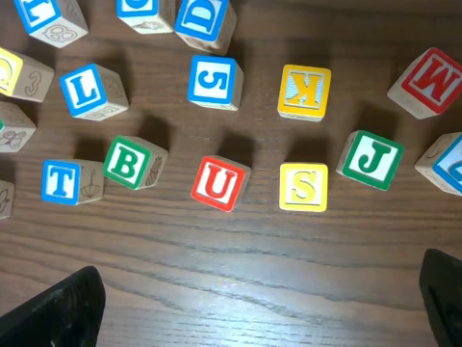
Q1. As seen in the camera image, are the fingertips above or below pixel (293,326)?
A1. Above

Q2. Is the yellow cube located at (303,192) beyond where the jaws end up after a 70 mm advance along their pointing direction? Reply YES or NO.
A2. YES

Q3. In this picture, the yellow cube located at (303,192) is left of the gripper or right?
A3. Right

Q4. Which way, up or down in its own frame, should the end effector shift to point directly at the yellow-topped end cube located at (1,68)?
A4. Up

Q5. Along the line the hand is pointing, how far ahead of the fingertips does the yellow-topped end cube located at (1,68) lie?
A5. Approx. 164 mm

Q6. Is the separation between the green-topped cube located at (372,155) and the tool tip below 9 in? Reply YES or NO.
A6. YES

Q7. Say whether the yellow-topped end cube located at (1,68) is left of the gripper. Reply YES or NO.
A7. YES

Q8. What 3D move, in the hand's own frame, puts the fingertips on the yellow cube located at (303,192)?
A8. 32 mm to the right, 23 mm down, 104 mm forward

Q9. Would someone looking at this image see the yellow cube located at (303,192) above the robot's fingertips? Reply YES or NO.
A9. YES

